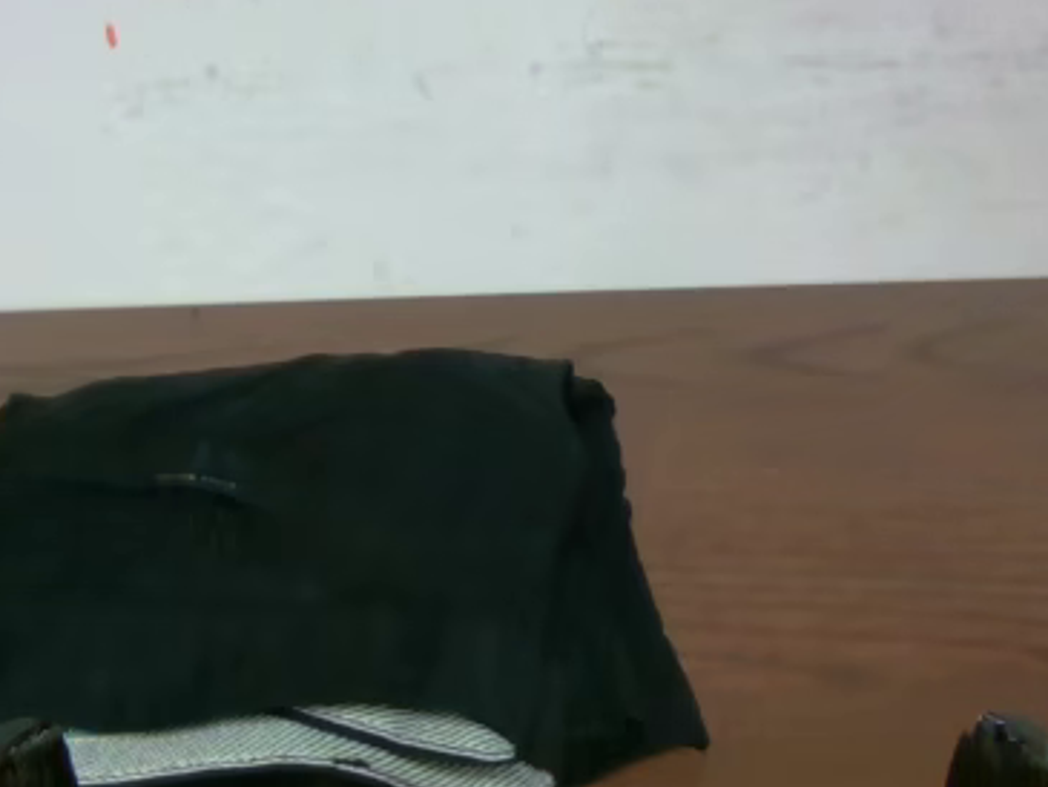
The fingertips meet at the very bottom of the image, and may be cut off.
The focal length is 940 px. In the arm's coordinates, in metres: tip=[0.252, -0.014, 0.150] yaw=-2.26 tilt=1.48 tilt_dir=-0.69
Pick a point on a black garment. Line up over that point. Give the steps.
Black garment: at (277, 573)
Where the gripper would land: below the image
Offset right in the image ≈ -0.074 m
Offset up in the image ≈ 0.162 m
Image right, in the arm's axes = (cos(yaw), sin(yaw)) = (cos(-2.26), sin(-2.26)) = (-0.636, -0.772)
Image up, in the arm's axes = (-sin(yaw), cos(yaw)) = (0.772, -0.636)
Move = offset right * image right + offset up * image up = -0.074 * (-0.636, -0.772) + 0.162 * (0.772, -0.636) = (0.172, -0.046) m
Goal = tip + move = (0.252, -0.014) + (0.172, -0.046) = (0.424, -0.060) m
Length of the move = sqrt(0.172^2 + (-0.046)^2) = 0.178 m
Lined up before moving (within 0.02 m)? 0.178 >= 0.02, so no
